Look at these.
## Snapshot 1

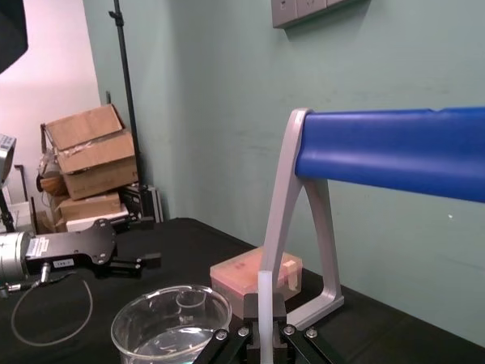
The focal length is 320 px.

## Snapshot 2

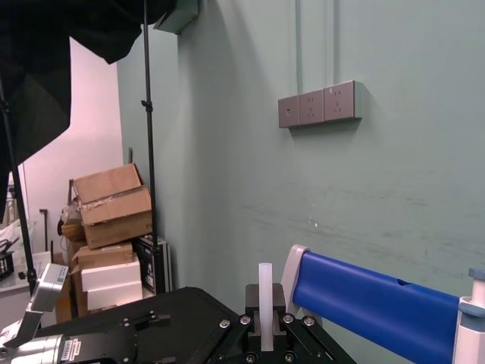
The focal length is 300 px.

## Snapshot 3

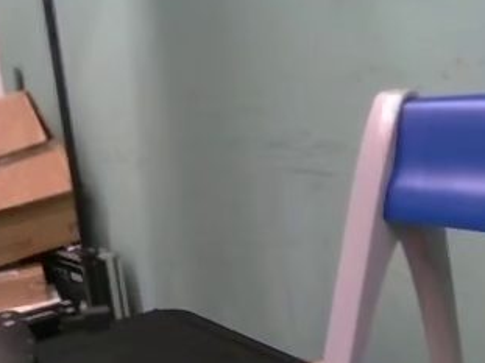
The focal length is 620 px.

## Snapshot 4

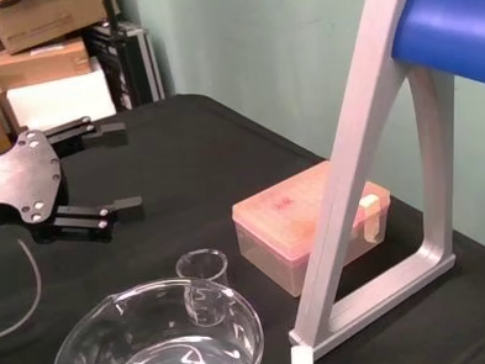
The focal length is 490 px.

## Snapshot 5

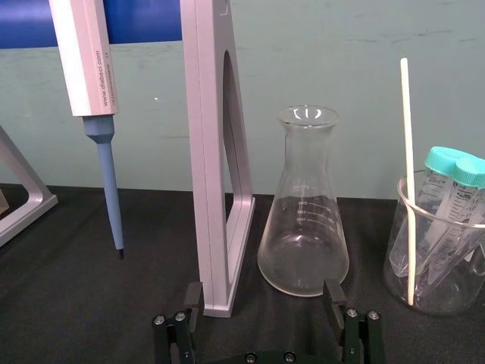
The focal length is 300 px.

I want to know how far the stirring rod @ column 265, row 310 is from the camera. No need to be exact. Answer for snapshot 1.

About 15 cm

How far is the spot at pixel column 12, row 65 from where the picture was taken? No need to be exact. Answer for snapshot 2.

About 105 cm

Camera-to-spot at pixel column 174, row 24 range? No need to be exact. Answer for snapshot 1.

About 126 cm

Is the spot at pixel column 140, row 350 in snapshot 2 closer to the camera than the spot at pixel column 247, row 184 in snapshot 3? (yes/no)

Yes

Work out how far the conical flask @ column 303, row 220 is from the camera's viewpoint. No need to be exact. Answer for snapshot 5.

About 22 cm

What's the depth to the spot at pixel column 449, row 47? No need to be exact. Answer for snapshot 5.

About 50 cm

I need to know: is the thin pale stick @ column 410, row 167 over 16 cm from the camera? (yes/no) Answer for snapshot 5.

Yes

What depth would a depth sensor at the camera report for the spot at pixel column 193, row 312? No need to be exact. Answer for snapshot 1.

About 29 cm

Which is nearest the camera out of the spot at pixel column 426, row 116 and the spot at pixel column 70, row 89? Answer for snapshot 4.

The spot at pixel column 426, row 116

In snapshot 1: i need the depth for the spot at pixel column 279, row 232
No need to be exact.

About 35 cm

